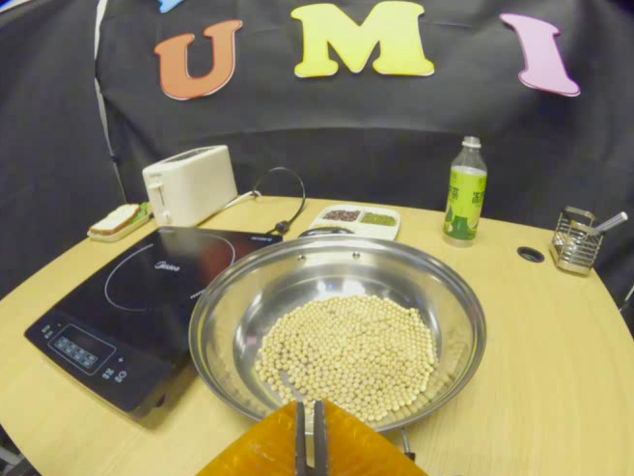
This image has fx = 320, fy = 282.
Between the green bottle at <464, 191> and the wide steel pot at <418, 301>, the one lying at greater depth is the green bottle.
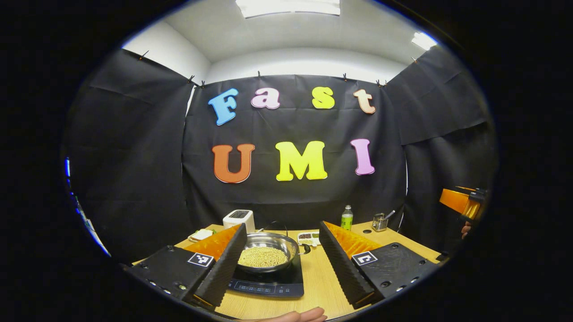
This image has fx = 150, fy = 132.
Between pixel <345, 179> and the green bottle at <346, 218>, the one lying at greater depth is pixel <345, 179>.
